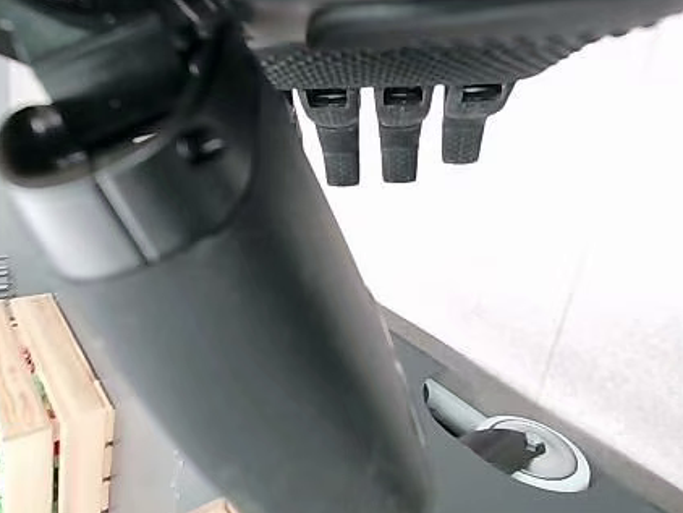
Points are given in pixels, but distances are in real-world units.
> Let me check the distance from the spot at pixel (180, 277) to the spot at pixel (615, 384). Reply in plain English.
Close to 665 millimetres.
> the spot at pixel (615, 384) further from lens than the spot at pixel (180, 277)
yes
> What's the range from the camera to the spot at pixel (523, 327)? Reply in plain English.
The spot at pixel (523, 327) sits about 681 millimetres away.
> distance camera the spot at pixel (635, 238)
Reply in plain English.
About 568 millimetres.
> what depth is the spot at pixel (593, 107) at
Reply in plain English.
Approximately 574 millimetres.
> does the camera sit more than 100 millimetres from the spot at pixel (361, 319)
no
